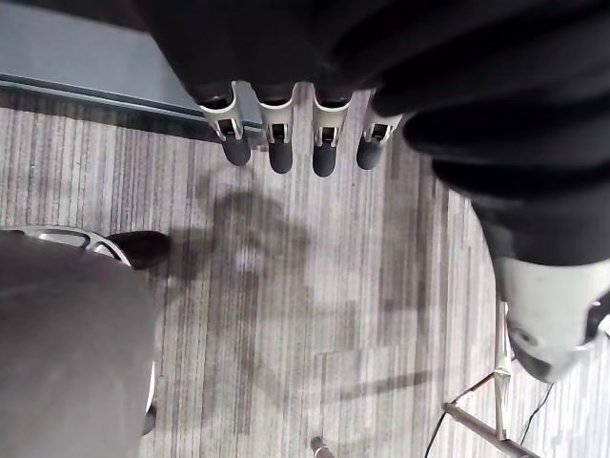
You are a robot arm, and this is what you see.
Where in the image can you see the striped grey carpet?

287,316

